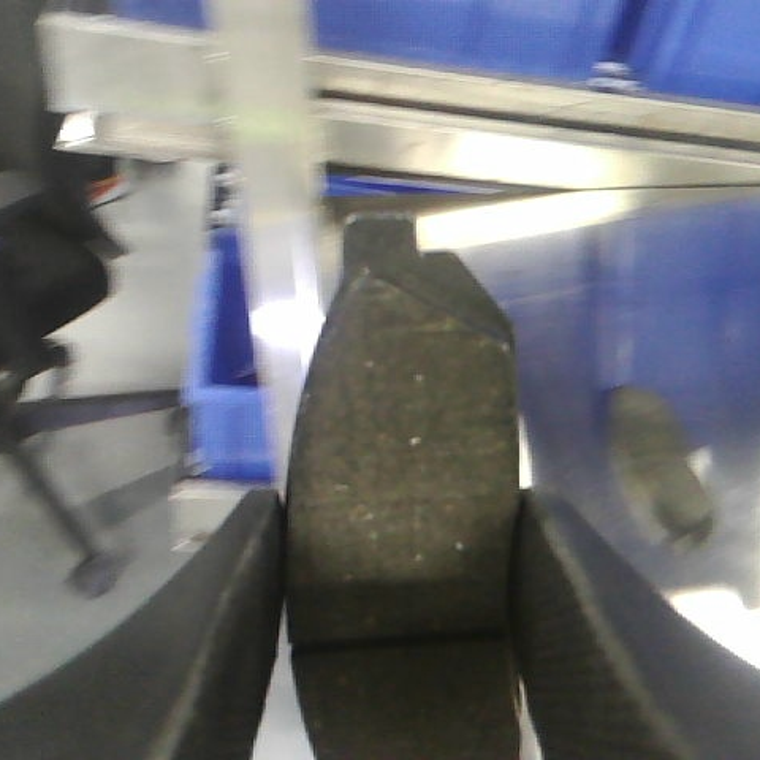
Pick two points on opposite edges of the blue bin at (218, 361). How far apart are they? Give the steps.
Actual span ≈ 27.7 cm
Edges: (204, 273), (237, 479)
Apparent span = √((237 − 204)² + (479 − 273)²) = 209 px
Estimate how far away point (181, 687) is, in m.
0.069
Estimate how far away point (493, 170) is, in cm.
64.7
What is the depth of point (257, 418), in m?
0.873
